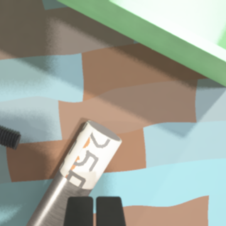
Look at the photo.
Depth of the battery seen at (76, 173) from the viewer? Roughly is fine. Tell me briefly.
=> Somewhere near 140 mm.
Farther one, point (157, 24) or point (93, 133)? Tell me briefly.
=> Looks like point (93, 133).
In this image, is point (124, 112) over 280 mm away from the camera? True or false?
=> false
